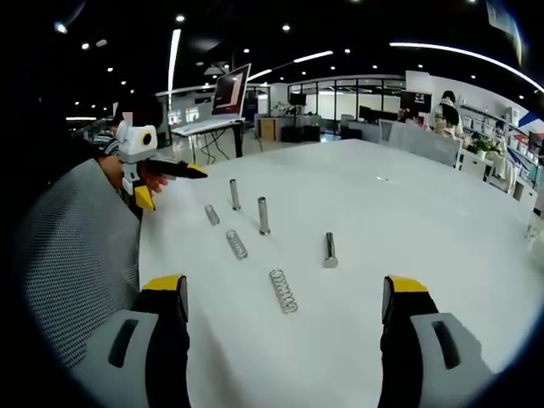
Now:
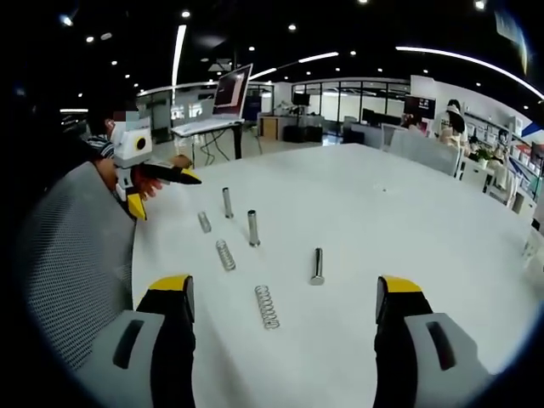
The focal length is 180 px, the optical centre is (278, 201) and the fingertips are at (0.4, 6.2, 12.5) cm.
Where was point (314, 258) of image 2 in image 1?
[326, 242]
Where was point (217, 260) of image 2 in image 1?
[227, 249]
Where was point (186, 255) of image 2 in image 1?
[194, 248]
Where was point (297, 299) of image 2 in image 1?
[313, 282]
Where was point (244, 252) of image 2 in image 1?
[255, 241]
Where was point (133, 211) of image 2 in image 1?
[141, 203]
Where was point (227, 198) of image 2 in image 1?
[234, 190]
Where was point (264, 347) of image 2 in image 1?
[279, 335]
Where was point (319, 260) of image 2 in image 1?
[331, 244]
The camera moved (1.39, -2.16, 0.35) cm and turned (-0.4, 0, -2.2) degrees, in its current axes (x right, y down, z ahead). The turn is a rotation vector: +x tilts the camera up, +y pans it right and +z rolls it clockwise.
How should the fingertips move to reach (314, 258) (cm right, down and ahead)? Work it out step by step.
Match in image 1: (326, 242)
Lens distortion: too large to triangulate
Estimated depth ~ 24.7 cm
Right of the camera ~ 5.1 cm
Down from the camera ~ 8.3 cm
Offset = (right, down, depth) - fingertips = (5.1, 8.3, 24.7) - (0.4, 6.2, 12.5) = (4.7, 2.1, 12.2) cm
If I closed now, would that point be between the fingertips? no
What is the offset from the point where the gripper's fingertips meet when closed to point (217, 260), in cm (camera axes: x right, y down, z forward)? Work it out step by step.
Match in image 1: (227, 249)
Lens distortion: too large to triangulate
Estimated depth ~ 24.1 cm
Right of the camera ~ -9.0 cm
Down from the camera ~ 8.6 cm
Offset = (right, down, depth) - fingertips = (-9.0, 8.6, 24.1) - (0.4, 6.2, 12.5) = (-9.4, 2.4, 11.6) cm
If I closed now, would that point be between the fingertips? no
